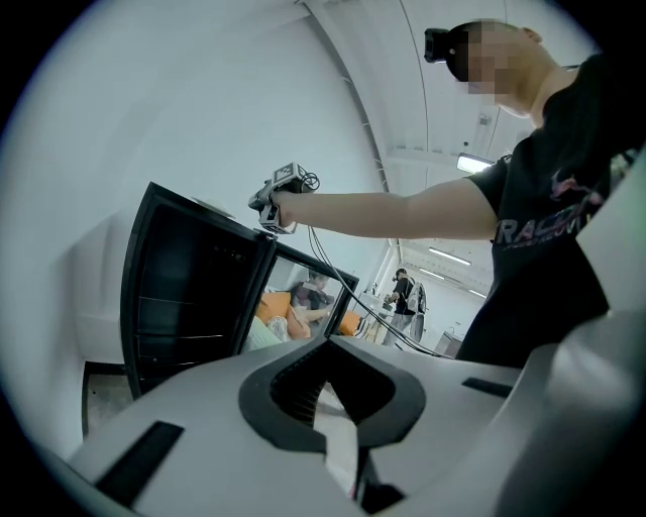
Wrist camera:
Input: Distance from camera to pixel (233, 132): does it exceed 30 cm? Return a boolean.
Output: True
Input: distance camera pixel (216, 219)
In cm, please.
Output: 33.9 cm.
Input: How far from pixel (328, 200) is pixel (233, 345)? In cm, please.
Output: 54.4 cm.
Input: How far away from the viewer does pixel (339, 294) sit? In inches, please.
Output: 23.5 in.
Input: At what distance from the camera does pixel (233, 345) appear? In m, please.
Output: 0.438 m.
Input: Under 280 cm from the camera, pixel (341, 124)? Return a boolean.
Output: True
